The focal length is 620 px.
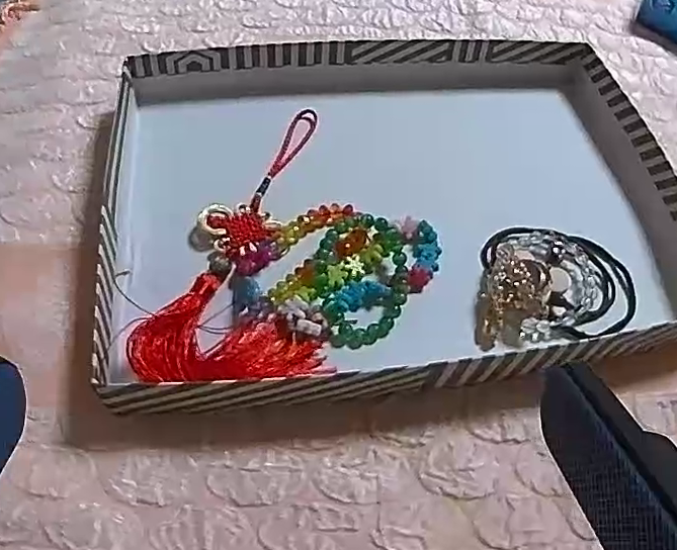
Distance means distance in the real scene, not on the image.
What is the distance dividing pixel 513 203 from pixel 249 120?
0.17 meters

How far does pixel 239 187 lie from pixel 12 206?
139 millimetres

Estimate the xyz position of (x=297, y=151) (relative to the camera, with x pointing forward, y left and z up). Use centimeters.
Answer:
(37.5, 2.5, 7.6)

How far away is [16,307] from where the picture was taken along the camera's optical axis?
30.1 cm

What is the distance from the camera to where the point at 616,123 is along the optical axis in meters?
0.39

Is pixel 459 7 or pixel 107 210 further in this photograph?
pixel 459 7

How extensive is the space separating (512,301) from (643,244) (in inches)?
4.13

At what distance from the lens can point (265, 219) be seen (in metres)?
0.34

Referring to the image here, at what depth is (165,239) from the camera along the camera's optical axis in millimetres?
333

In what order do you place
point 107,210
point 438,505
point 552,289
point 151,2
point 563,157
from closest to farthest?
point 438,505, point 107,210, point 552,289, point 563,157, point 151,2

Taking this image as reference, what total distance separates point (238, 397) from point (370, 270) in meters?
0.10

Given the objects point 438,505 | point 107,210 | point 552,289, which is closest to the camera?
point 438,505

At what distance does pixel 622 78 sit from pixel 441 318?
0.28 meters

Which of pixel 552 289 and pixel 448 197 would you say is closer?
pixel 552 289

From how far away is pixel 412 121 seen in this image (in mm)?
398

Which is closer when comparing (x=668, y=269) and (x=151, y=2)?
(x=668, y=269)

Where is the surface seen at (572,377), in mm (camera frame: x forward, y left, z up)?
(108, -43, -19)

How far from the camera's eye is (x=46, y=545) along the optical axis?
0.24 m

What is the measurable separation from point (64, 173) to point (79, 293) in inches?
3.60

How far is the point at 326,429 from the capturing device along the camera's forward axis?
0.937 feet

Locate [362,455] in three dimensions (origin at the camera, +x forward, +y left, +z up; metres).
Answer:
(0.280, -0.012, -0.083)

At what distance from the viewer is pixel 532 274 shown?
1.108 ft

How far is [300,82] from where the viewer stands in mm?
401
